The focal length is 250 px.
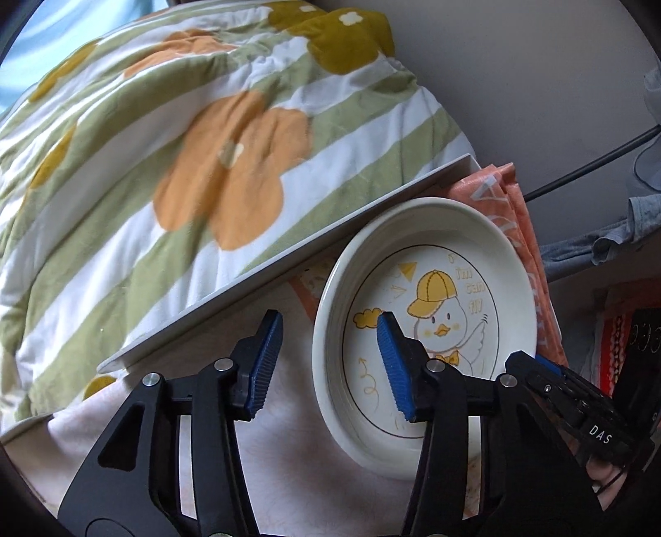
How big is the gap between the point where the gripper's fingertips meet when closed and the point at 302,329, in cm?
1.6

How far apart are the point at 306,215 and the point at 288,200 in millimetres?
33

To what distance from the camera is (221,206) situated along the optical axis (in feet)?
1.046

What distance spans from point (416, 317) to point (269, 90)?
428 millimetres

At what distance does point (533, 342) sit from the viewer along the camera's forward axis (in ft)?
0.428

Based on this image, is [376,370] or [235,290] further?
[376,370]

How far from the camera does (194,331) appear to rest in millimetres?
111

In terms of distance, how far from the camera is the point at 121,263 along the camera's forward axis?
0.259 m

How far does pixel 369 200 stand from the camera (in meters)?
0.372

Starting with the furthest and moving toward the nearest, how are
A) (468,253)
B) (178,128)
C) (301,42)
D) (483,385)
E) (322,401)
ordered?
(301,42) > (178,128) > (468,253) > (322,401) > (483,385)

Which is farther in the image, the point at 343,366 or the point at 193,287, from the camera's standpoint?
the point at 193,287

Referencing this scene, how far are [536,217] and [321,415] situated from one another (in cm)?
74.5

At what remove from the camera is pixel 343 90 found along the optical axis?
415 millimetres

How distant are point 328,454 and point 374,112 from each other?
19.63 inches

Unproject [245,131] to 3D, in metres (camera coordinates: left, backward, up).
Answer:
(0.134, -0.351, 0.191)

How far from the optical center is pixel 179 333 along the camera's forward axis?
10.3cm

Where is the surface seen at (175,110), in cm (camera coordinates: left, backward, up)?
(24.5, -30.1, 22.5)

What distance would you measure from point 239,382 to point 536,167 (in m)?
0.726

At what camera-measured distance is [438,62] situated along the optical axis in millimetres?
517

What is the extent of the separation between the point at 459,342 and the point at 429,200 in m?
0.096

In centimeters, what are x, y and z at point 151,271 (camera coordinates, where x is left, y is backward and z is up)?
(23.4, -27.2, -2.5)

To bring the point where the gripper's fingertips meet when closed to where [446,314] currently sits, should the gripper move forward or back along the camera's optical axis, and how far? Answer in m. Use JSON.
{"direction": "forward", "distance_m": 0.021}

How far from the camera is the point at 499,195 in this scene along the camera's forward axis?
0.458 feet

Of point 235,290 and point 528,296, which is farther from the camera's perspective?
point 528,296

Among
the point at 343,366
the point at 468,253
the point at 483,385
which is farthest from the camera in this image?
the point at 468,253

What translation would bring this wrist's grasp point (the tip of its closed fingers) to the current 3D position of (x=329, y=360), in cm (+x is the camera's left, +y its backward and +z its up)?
(0.0, 2.3, -1.4)

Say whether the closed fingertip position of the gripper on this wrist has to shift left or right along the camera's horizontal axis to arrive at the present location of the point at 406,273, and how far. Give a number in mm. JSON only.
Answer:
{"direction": "right", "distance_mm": 47}
